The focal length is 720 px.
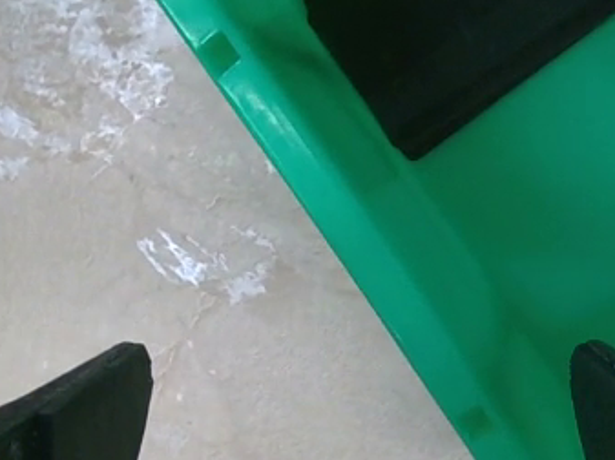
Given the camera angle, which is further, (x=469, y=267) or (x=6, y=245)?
(x=6, y=245)

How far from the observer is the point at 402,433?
0.228 metres

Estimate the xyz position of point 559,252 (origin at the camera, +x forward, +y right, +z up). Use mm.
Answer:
(205, 74, -7)

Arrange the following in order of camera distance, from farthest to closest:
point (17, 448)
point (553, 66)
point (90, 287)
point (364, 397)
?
point (90, 287), point (364, 397), point (553, 66), point (17, 448)

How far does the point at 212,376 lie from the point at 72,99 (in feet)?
0.334

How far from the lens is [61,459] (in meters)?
0.107

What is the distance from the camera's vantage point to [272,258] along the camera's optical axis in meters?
0.231

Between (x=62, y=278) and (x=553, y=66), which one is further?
(x=62, y=278)

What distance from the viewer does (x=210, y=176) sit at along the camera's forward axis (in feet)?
0.764

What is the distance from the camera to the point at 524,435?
0.141m

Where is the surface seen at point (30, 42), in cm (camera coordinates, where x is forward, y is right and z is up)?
(24.3, -8.9, 6.0)

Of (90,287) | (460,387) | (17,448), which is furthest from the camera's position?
(90,287)

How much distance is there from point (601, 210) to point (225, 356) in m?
0.128

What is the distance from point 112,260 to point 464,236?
0.118 m

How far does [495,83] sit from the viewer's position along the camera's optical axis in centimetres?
20.2

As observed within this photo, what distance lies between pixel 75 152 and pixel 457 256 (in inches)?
5.11

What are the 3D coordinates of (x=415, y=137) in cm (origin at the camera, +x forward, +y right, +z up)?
(21.0, 3.2, 2.7)

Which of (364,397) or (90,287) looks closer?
(364,397)

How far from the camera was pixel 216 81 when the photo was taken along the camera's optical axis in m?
0.145

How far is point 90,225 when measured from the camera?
247mm

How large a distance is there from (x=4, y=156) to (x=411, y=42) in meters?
0.142

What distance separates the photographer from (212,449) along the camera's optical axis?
9.72 inches

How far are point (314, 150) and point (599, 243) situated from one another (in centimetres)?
10.4
